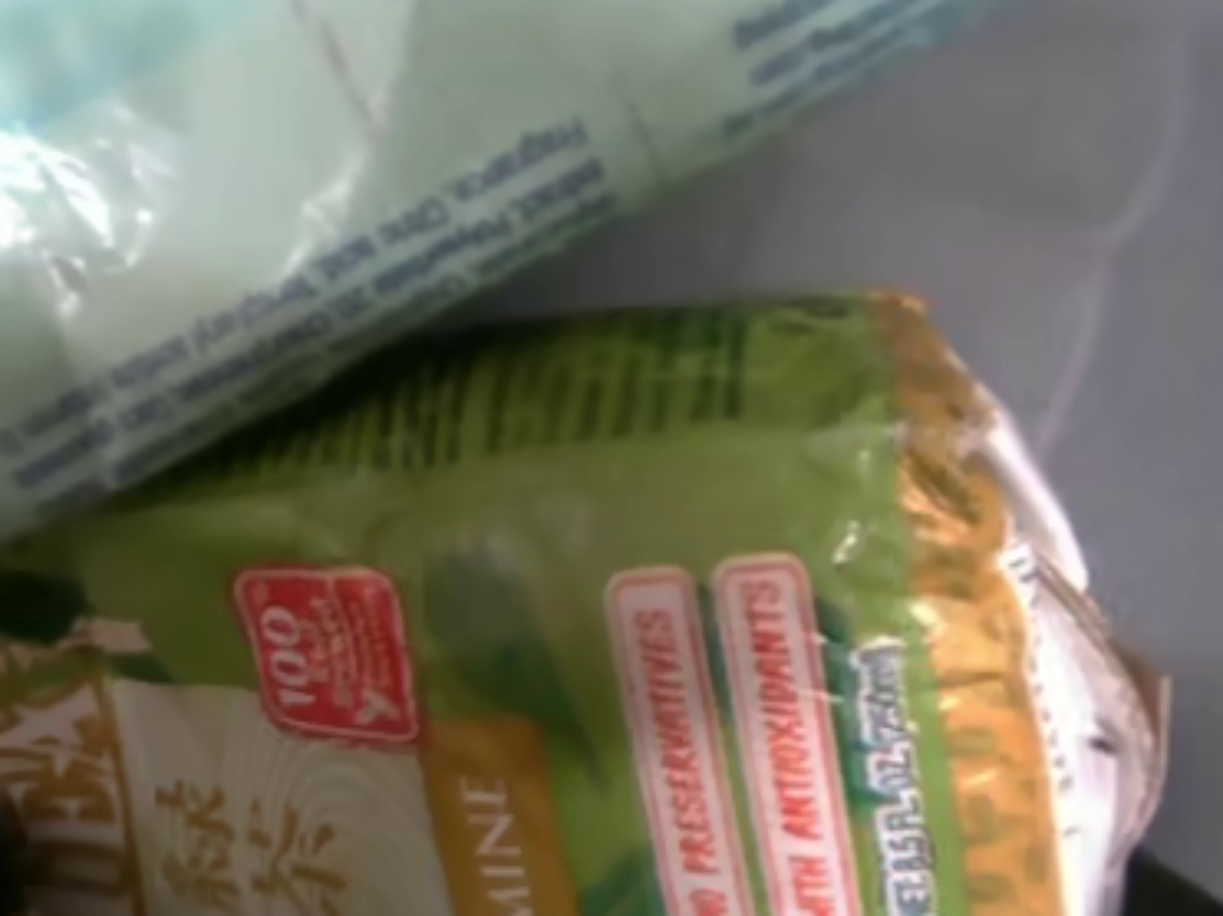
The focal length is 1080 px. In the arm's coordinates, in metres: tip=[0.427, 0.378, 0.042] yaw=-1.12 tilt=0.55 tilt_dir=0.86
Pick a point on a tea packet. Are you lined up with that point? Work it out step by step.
Tea packet: at (506, 775)
Going straight down, the gripper lands at: (464, 860)
Offset right in the picture ≈ 0.008 m
Offset up in the picture ≈ 0.013 m
Picture right, in the arm's axes = (cos(yaw), sin(yaw)) = (cos(-1.12), sin(-1.12)) = (0.436, -0.900)
Picture up, in the arm's axes = (-sin(yaw), cos(yaw)) = (0.900, 0.436)
Move = offset right × picture right + offset up × picture up = 0.008 × (0.436, -0.900) + 0.013 × (0.900, 0.436) = (0.015, -0.002) m
Goal = tip + move = (0.427, 0.378) + (0.015, -0.002) = (0.442, 0.376) m
Length of the move = √(0.015² + (-0.002)²) = 0.015 m
Lined up (within 0.02 m)? 0.015 < 0.02, so yes
